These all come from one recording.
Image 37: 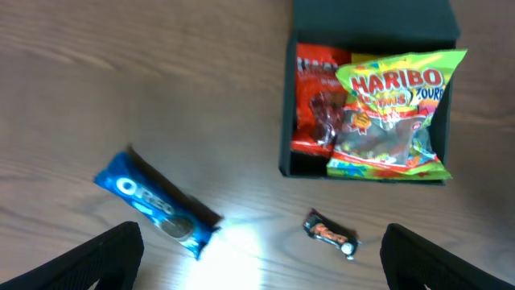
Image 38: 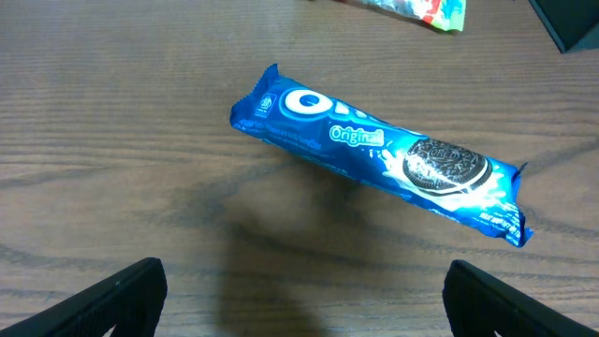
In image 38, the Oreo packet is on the right.
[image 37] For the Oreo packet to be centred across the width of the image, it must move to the right.
